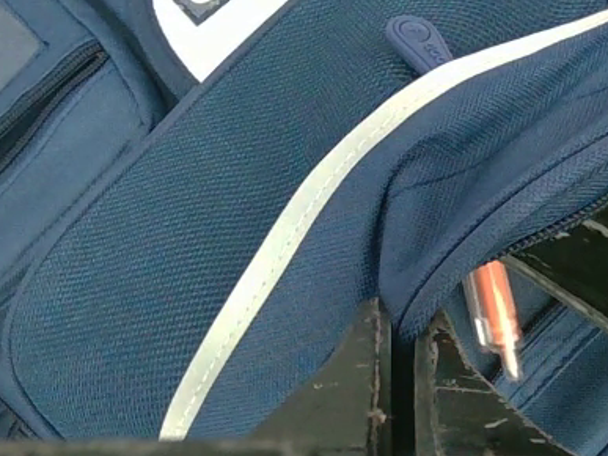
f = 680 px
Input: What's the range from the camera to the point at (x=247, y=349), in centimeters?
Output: 16.2 centimeters from the camera.
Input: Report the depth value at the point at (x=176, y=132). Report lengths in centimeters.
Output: It's 20.7 centimeters away.
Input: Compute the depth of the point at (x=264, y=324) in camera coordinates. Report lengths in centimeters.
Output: Maybe 16.1 centimeters.
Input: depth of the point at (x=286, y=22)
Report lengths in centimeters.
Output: Close to 20.7 centimeters.
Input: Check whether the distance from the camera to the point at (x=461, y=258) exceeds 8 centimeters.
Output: yep
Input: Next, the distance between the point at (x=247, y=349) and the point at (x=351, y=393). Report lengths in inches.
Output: approx 2.8 inches
